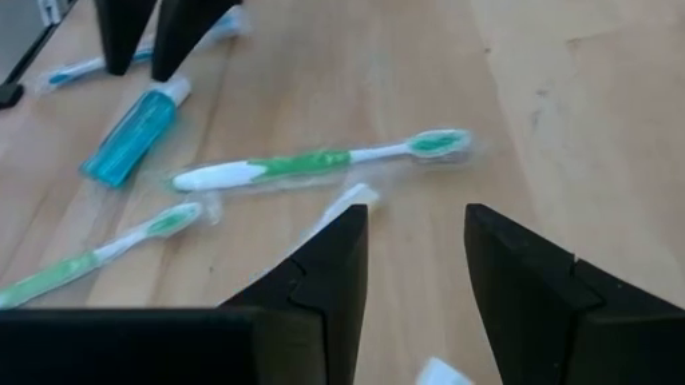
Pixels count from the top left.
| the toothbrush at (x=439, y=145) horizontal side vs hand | right |
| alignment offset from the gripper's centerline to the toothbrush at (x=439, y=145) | 0.023 m right and 0.021 m down |
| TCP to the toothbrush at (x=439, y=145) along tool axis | 0.112 m |
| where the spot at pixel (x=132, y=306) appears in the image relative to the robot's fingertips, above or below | below |
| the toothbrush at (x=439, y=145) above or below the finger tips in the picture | above |
